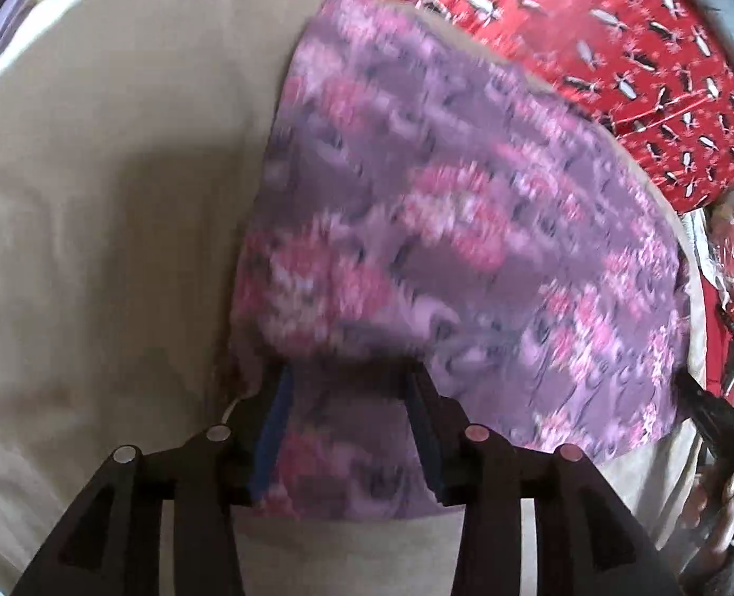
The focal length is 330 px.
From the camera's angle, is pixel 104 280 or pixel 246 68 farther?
pixel 246 68

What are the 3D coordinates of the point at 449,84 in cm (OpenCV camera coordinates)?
(5.7, -14.1, 17.8)

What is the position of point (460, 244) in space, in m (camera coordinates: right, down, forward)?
(0.043, -0.024, 0.144)

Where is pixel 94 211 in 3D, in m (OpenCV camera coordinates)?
(-0.123, -0.038, 0.106)

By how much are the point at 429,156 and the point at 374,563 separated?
0.204m

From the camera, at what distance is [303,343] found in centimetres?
11.7

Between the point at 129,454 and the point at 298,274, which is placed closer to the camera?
the point at 129,454

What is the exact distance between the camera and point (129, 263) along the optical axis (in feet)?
0.354

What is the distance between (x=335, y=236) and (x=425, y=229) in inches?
1.58

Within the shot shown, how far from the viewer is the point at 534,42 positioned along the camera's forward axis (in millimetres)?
267

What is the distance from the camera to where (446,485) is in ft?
0.222

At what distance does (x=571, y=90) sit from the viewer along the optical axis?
311 mm

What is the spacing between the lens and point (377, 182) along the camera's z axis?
14.1 cm

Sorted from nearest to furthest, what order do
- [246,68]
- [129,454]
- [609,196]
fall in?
[129,454] → [246,68] → [609,196]

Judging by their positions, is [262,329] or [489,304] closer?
[262,329]

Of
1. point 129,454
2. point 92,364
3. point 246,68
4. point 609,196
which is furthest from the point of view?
point 609,196

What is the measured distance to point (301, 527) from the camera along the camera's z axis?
0.367 feet

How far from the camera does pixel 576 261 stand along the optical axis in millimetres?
171

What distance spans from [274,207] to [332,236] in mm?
27

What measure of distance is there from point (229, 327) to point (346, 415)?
0.184 ft

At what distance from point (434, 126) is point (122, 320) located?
18.3 centimetres

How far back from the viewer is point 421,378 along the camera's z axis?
0.360ft
